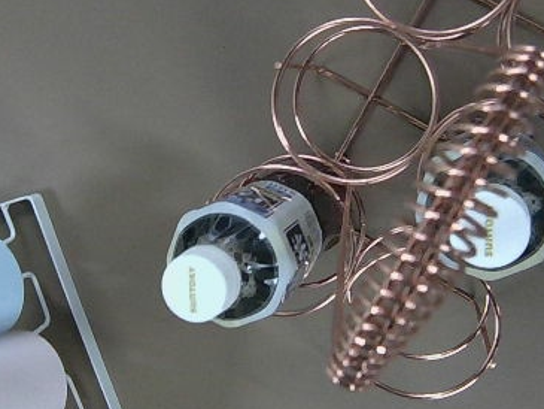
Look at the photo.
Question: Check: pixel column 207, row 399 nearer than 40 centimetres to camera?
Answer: nope

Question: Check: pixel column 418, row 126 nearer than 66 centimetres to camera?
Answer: yep

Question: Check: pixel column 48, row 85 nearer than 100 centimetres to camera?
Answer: yep

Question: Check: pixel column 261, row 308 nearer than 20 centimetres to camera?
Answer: nope

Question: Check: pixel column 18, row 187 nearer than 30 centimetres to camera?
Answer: nope

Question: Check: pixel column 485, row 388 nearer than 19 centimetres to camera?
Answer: nope

